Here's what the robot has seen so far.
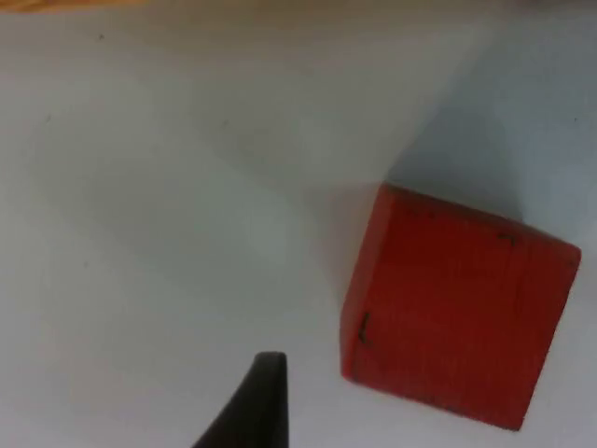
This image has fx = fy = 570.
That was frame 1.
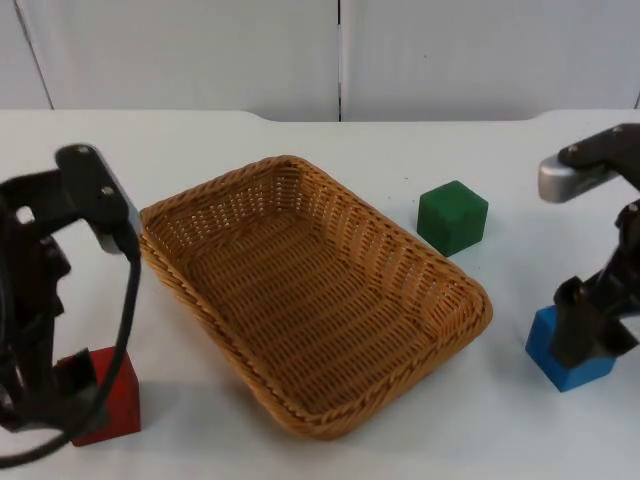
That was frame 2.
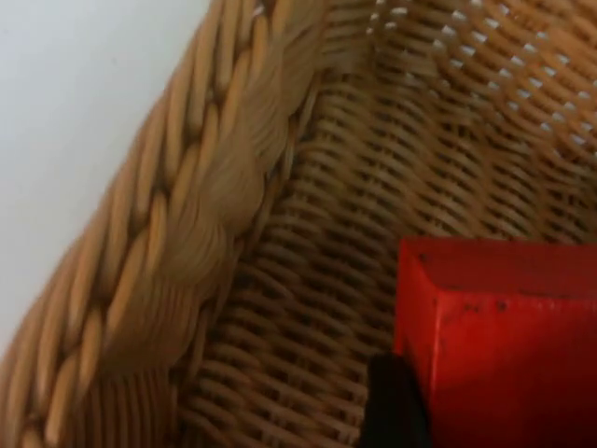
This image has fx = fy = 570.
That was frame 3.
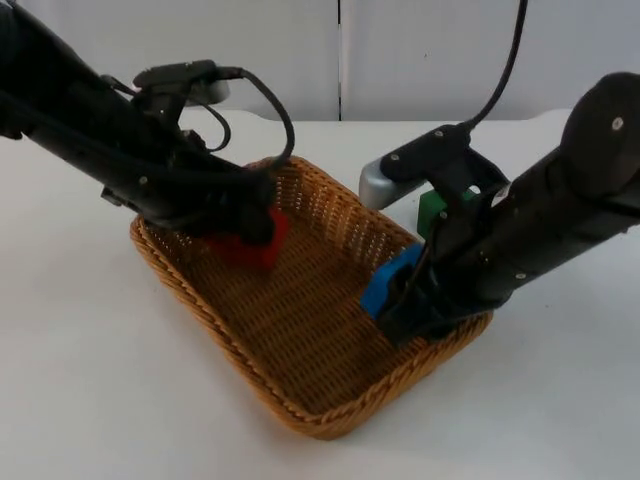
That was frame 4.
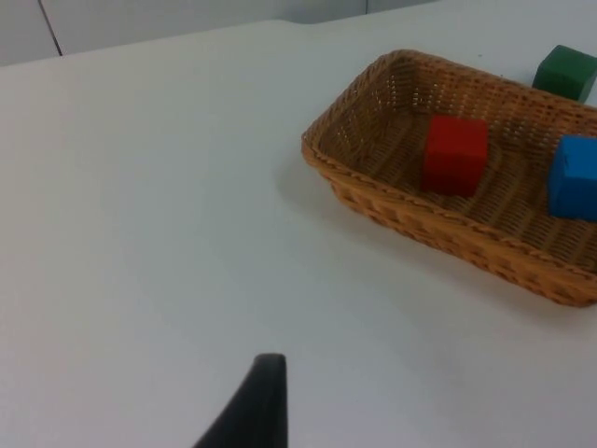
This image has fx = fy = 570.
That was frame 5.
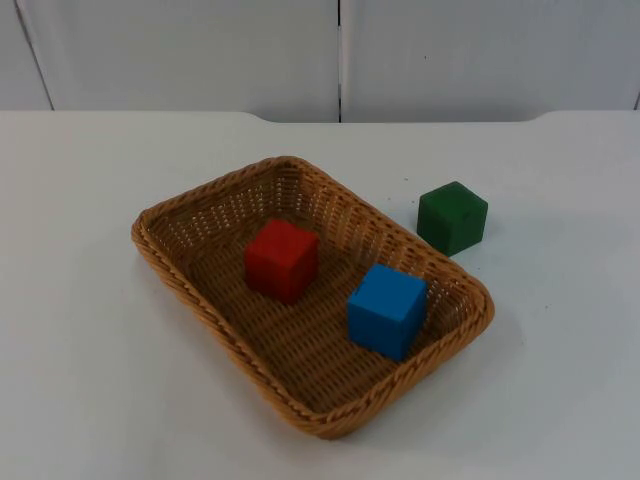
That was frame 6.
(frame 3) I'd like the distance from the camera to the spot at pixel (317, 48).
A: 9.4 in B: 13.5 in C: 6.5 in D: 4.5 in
C
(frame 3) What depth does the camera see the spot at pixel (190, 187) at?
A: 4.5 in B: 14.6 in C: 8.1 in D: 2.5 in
A
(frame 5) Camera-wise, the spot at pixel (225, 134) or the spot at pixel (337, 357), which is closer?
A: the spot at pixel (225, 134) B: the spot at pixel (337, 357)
B
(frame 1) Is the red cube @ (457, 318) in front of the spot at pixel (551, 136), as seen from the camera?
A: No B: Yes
B
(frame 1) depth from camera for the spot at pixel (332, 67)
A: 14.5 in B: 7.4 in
B
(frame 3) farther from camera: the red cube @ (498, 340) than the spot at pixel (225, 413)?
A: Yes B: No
B
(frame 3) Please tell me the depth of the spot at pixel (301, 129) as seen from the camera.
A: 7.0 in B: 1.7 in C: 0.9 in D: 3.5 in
A
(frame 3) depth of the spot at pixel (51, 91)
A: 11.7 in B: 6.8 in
B
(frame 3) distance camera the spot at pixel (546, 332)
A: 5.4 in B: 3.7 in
B
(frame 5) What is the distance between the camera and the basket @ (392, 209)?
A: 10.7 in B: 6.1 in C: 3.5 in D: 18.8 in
D
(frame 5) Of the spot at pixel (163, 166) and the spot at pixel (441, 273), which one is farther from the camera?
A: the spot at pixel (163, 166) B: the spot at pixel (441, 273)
A
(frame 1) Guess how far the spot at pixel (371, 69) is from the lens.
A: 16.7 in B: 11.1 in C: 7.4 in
C
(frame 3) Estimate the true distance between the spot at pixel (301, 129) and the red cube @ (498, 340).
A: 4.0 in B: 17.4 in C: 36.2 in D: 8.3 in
A
